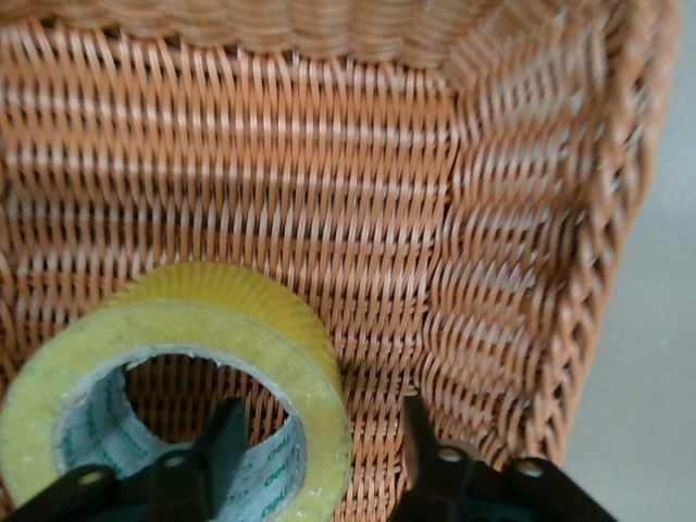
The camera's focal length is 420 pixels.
Quick sanity check: is the basket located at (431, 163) closer than 0.057 m to the end effector tips? Write 1 for yes and 0 for no. 0
Quick sanity check: is the tape closer than 0.1 m to the end effector tips? Write 1 for yes and 0 for no. 1
